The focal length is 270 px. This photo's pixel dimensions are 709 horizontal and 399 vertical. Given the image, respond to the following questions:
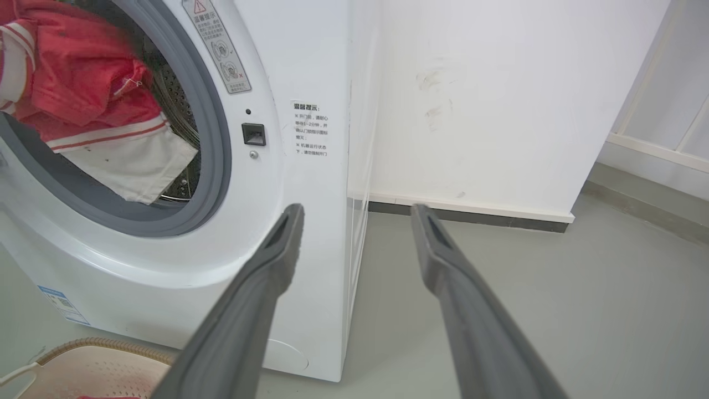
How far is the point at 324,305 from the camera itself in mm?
378

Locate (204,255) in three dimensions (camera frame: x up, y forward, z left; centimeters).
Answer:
(-8.5, 39.2, 21.4)

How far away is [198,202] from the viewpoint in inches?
13.16

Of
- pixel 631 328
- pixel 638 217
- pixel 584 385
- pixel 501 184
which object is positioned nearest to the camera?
pixel 584 385

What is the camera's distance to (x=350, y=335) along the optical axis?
0.60 meters

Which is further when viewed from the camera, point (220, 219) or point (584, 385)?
point (584, 385)

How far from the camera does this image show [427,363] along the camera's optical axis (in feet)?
1.80

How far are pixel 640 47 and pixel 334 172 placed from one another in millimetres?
899

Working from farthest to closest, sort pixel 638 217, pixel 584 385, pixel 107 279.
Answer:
pixel 638 217
pixel 584 385
pixel 107 279

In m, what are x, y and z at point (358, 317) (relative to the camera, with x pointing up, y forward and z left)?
(-0.284, 0.639, -0.014)

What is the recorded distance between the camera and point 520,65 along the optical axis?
70.7cm

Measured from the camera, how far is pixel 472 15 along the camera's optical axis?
0.67m

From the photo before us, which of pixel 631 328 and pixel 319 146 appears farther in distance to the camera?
pixel 631 328

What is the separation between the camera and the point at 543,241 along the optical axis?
0.88 m

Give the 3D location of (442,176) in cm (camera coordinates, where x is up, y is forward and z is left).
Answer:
(6.5, 90.3, -29.8)

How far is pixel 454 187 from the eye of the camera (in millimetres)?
914

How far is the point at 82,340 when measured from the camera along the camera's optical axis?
0.41 metres

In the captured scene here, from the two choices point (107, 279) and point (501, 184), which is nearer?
point (107, 279)

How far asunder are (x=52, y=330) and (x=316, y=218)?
74.4 centimetres

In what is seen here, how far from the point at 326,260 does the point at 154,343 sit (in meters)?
0.49

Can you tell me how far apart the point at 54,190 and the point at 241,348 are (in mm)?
513

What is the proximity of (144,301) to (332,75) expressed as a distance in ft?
1.60

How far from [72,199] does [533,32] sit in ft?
3.26
